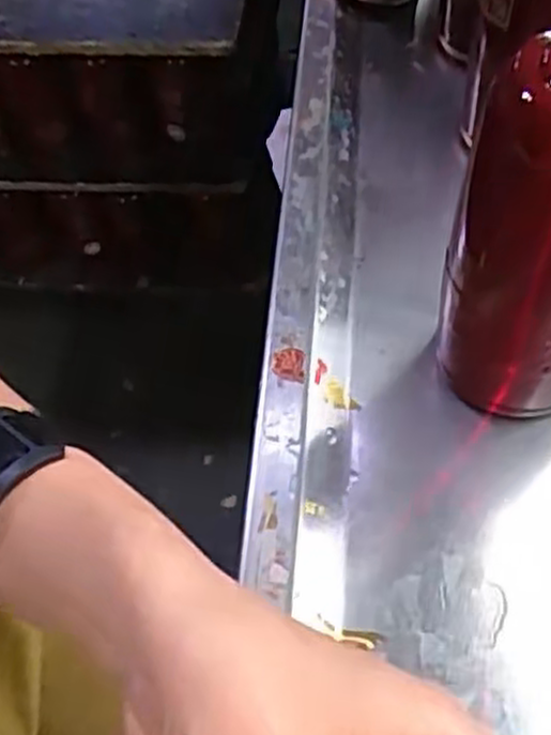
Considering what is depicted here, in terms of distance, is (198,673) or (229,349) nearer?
(198,673)

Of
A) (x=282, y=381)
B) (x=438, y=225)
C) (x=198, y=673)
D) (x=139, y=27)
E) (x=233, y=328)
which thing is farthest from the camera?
(x=233, y=328)

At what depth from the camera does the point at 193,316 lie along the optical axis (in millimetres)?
1203

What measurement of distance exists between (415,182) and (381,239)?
0.192 ft

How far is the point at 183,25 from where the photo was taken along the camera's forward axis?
3.040ft

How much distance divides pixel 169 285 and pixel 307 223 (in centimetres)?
74.1

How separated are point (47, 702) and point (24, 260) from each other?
913 mm

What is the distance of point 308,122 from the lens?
0.514 m

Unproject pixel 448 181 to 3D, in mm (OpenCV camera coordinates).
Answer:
(104, -112, 484)

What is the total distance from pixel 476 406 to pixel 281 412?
3.74 inches

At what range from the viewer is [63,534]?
0.263 metres

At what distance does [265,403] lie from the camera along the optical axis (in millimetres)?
400

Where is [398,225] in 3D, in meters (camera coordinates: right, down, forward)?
(0.072, -0.083, 0.470)

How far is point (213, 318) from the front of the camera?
1198mm

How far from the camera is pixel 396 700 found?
0.735 feet

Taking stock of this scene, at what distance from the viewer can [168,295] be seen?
1.192 m

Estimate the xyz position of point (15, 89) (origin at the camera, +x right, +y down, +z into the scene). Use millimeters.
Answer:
(-320, -344, 1012)

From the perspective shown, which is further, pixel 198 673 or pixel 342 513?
pixel 342 513

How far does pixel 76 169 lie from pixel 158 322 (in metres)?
0.251

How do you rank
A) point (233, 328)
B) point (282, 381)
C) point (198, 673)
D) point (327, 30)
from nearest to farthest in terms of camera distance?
point (198, 673), point (282, 381), point (327, 30), point (233, 328)

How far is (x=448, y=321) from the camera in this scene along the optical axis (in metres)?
0.400

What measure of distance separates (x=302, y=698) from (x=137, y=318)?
103.7 centimetres

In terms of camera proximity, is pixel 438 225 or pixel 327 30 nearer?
pixel 438 225
